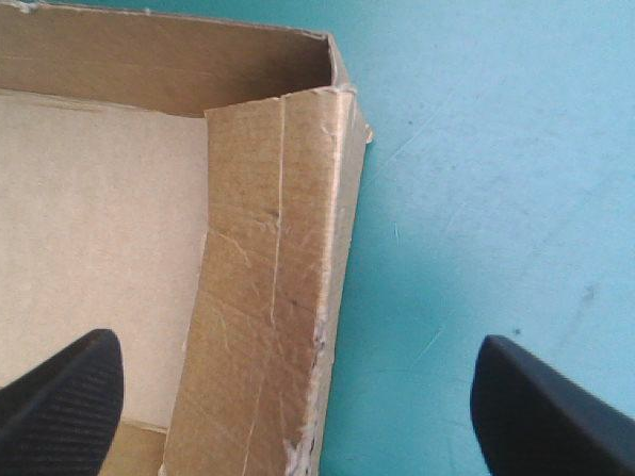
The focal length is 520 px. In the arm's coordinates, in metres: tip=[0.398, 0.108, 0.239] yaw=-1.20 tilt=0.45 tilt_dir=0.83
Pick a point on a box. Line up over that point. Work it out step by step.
Box: pixel (158, 167)
Going straight down, the gripper lands at: (356, 304)
Gap right in the image ≈ -0.113 m
Gap up in the image ≈ 0.073 m
Image right, in the arm's axes = (cos(yaw), sin(yaw)) = (cos(-1.20), sin(-1.20)) = (0.362, -0.932)
Image up, in the arm's axes = (-sin(yaw), cos(yaw)) = (0.932, 0.362)
Move = gap right × image right + gap up × image up = -0.113 × (0.362, -0.932) + 0.073 × (0.932, 0.362) = (0.027, 0.132) m
New position = tip + move = (0.398, 0.108) + (0.027, 0.132) = (0.425, 0.240) m
Length of the move = √(0.027² + 0.132²) = 0.135 m
Lined up to begin with (within 0.02 m)? 0.135 ≥ 0.02, so no
